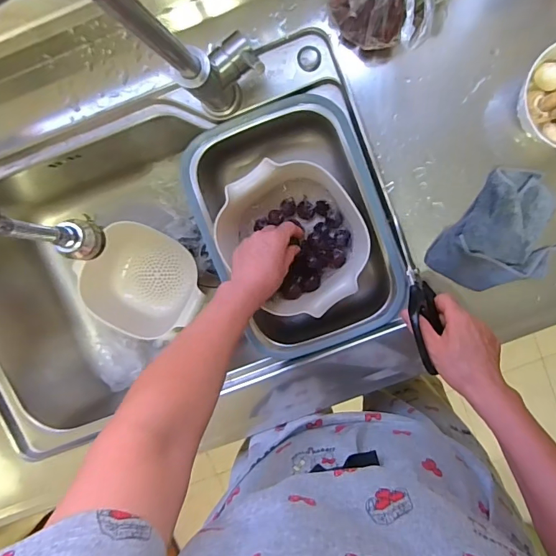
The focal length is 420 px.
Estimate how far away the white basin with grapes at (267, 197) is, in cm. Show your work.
Opposite edges: (290, 160), (290, 317)
Real span ≈ 23.2 cm
Span in the image = 317 − 160 = 157 px
Depth = focal length × real span / span in the image = 420 × 23.2 / 157 = 62.1 cm
